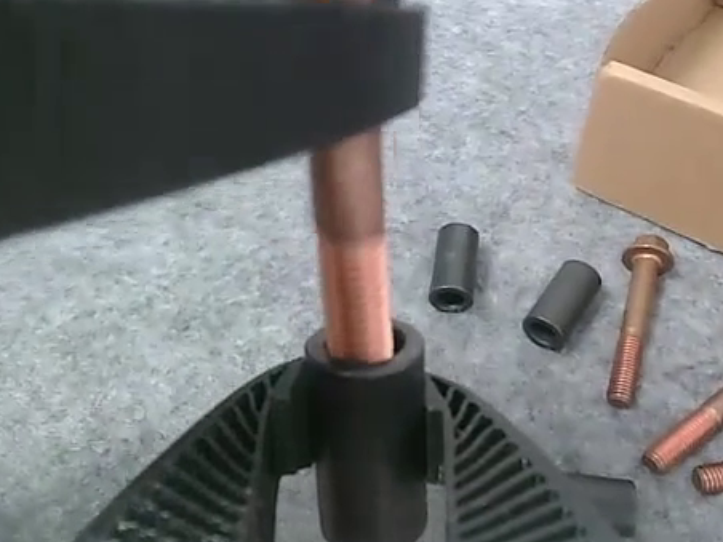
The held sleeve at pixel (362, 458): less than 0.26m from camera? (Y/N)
Y

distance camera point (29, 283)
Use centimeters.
about 30.9cm

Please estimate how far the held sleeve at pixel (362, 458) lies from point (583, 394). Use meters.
about 0.167m

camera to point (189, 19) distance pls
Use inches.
about 2.4in

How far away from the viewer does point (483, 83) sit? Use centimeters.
about 37.7cm

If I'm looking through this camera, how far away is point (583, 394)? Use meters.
about 0.265m

